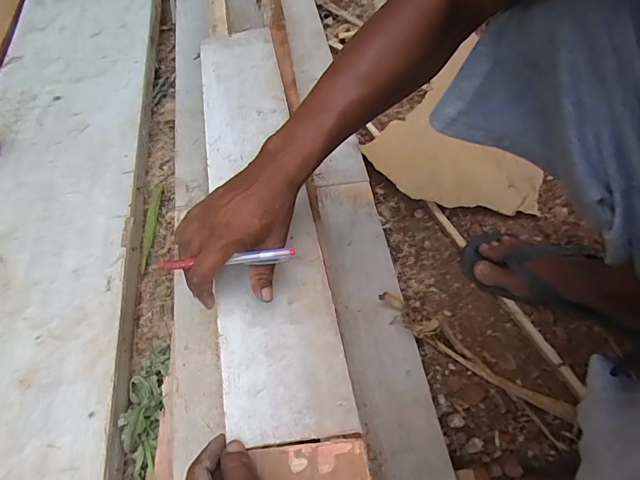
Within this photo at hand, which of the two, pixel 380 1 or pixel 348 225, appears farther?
pixel 380 1

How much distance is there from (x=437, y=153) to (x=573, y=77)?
0.367 meters

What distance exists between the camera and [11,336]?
493 mm

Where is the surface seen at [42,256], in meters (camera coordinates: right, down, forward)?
(-0.401, 0.024, 0.557)

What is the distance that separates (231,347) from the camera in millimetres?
403

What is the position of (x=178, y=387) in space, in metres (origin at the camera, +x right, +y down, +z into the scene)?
(-0.170, 0.177, 0.478)

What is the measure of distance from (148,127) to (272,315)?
49.2cm

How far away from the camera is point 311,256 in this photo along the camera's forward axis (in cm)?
44.7

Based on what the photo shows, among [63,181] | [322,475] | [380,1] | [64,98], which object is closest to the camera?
[322,475]

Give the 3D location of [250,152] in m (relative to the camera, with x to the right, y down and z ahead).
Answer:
(-0.092, -0.115, 0.534)

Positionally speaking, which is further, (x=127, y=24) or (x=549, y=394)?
(x=127, y=24)

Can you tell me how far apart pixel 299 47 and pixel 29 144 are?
52.7 centimetres

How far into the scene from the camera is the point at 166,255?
0.604 metres

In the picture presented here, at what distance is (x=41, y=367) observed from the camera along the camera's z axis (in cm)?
47.3

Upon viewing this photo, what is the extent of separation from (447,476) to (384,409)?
8.8 centimetres

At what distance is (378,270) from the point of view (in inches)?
22.41

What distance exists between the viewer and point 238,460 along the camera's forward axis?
0.334 metres

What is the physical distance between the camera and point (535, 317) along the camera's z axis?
0.586 meters

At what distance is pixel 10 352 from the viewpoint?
482mm

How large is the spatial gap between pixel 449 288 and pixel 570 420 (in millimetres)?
205

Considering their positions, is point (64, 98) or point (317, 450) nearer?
point (317, 450)

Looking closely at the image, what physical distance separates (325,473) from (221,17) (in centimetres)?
72.3

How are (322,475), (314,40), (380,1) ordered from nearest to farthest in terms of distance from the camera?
(322,475) → (314,40) → (380,1)
